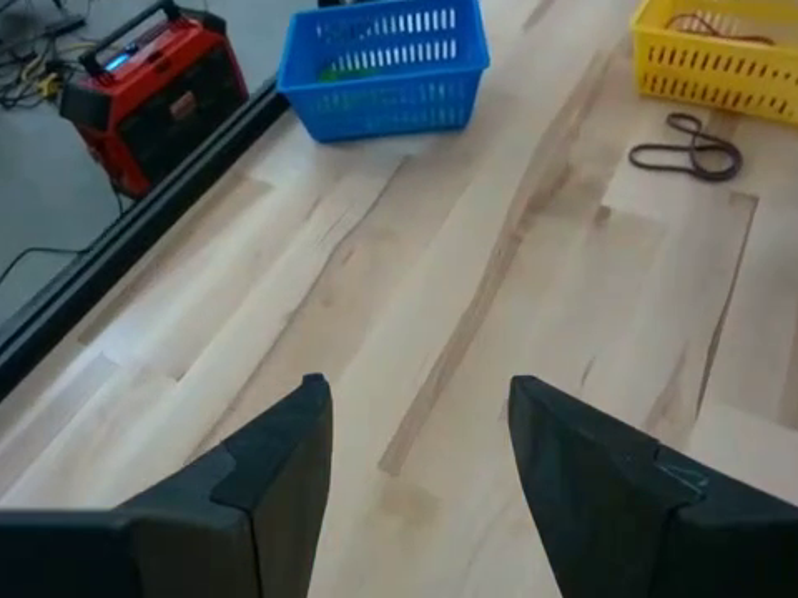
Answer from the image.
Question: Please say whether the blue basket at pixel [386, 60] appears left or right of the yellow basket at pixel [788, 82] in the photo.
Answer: Left

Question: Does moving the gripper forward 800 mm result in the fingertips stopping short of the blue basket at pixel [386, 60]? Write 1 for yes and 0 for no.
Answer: 0

